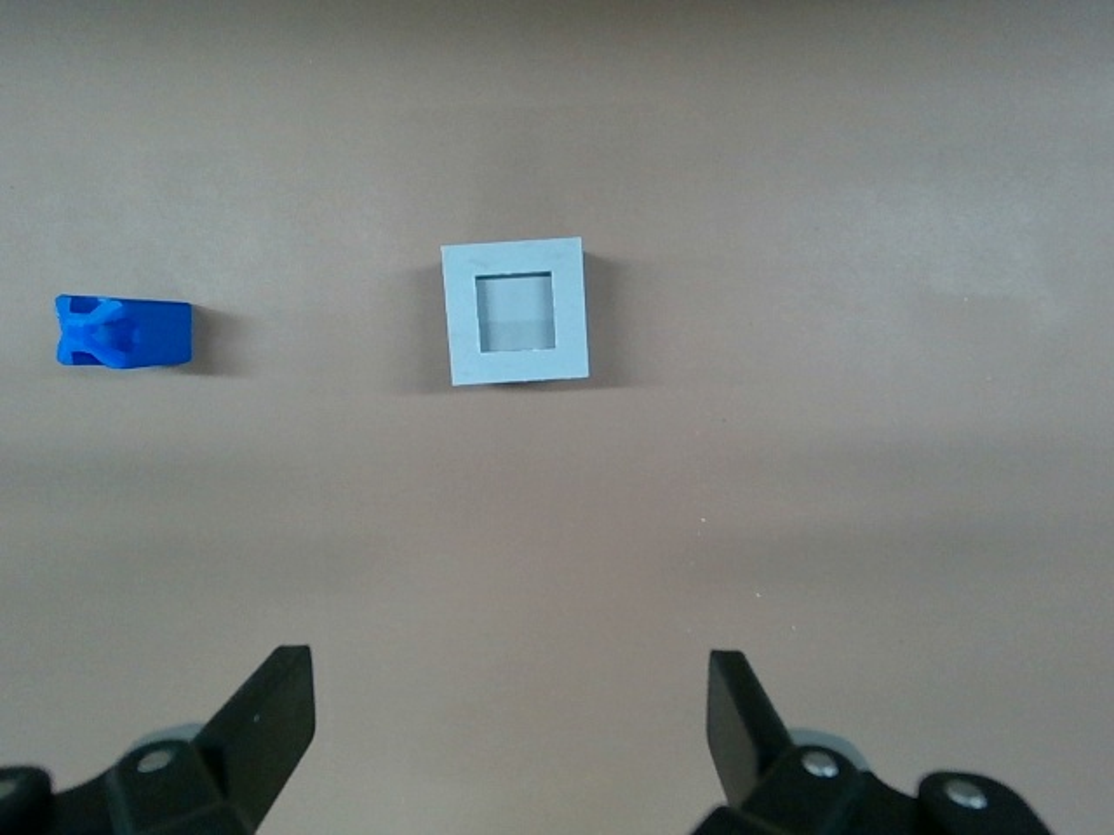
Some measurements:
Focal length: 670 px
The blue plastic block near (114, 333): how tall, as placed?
Its top is 3.2 inches up.
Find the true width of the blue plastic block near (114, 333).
1.8 inches, roughly.
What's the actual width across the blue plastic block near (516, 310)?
I'd say 3.5 inches.
